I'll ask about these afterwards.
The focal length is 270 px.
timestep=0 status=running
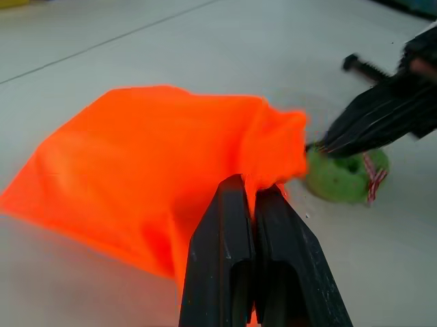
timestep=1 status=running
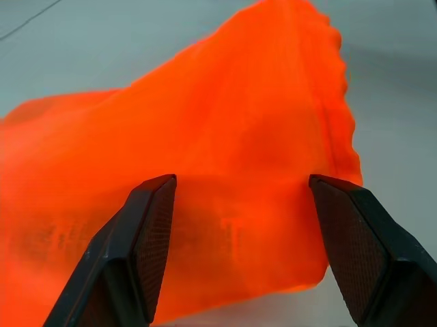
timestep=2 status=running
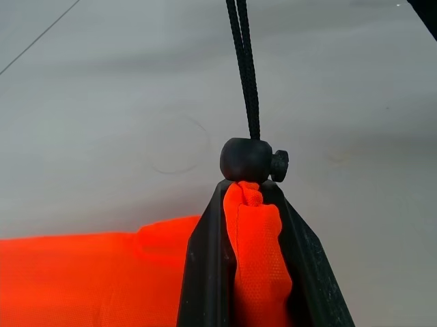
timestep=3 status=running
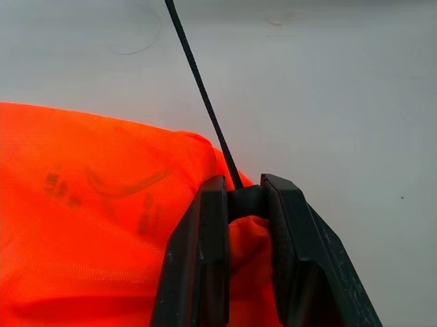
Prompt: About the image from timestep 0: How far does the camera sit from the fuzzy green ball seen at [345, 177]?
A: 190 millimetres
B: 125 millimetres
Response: A: 190 millimetres

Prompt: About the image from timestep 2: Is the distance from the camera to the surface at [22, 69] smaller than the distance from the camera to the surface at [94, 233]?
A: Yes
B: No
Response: B: No

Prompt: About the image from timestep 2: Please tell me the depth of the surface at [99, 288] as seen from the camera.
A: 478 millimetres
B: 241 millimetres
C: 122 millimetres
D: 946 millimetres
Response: C: 122 millimetres

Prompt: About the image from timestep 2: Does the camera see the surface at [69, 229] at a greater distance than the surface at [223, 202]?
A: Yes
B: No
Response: A: Yes

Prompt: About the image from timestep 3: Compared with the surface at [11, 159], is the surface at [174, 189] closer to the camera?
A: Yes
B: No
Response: A: Yes

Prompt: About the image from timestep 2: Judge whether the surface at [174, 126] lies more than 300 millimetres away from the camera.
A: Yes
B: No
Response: B: No

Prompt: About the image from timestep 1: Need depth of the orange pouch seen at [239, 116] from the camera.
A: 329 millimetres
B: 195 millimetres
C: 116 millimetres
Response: C: 116 millimetres

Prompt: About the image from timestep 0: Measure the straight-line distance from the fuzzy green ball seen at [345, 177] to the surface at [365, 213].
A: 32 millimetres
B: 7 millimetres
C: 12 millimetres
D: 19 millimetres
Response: A: 32 millimetres

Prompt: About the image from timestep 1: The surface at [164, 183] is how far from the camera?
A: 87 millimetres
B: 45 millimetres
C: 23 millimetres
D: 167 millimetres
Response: A: 87 millimetres

